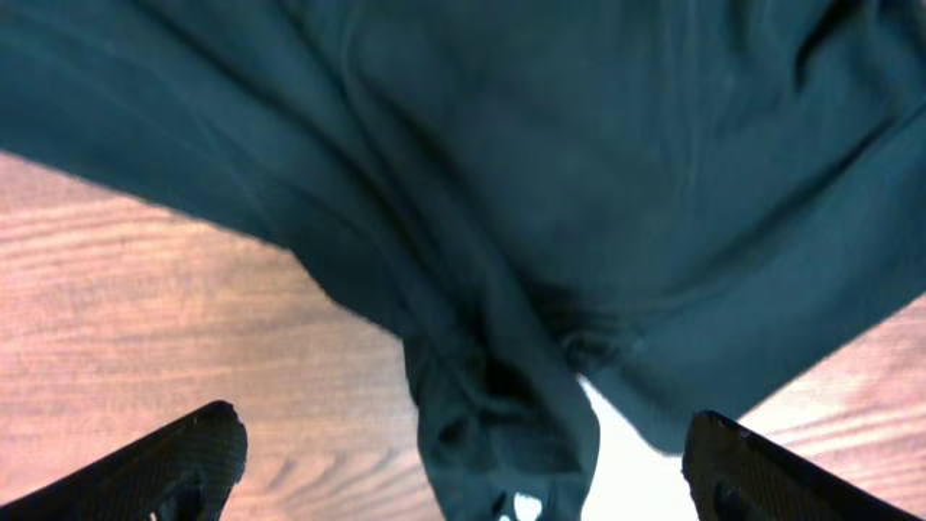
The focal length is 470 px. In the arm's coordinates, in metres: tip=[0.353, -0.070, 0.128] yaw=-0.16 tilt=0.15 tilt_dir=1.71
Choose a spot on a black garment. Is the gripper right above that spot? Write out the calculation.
Black garment: at (596, 187)
Going straight down, the gripper lands at: (475, 247)
Gap right in the image ~ 0.054 m
Gap up in the image ~ 0.029 m
Image right, in the arm's axes = (cos(yaw), sin(yaw)) = (cos(-0.16), sin(-0.16)) = (0.987, -0.159)
Image up, in the arm's axes = (-sin(yaw), cos(yaw)) = (0.159, 0.987)
Move = gap right * image right + gap up * image up = 0.054 * (0.987, -0.159) + 0.029 * (0.159, 0.987) = (0.058, 0.020) m
Target = tip + move = (0.353, -0.070) + (0.058, 0.020) = (0.411, -0.050) m
Length of the move = sqrt(0.058**2 + 0.020**2) = 0.061 m
Lined up (within 0.02 m)? 0.061 >= 0.02, so no
